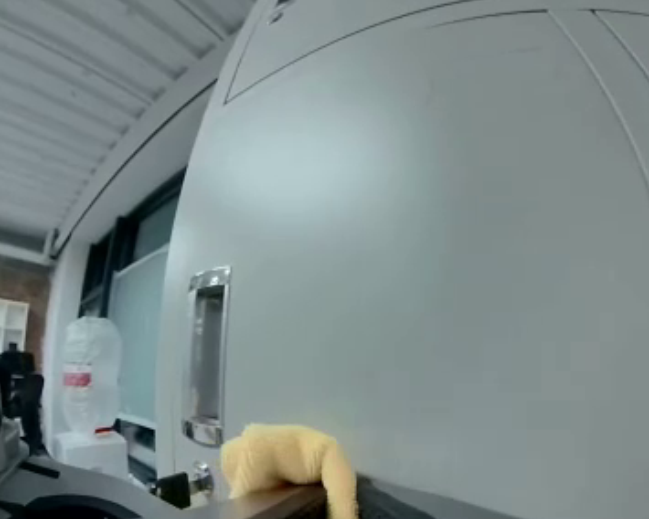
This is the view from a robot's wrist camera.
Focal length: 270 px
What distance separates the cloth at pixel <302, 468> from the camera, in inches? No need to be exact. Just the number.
3

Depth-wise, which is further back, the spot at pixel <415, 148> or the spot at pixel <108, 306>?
spot at pixel <108, 306>

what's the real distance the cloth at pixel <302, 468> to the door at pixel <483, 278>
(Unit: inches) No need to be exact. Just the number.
4

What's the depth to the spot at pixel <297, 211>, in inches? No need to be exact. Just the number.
6

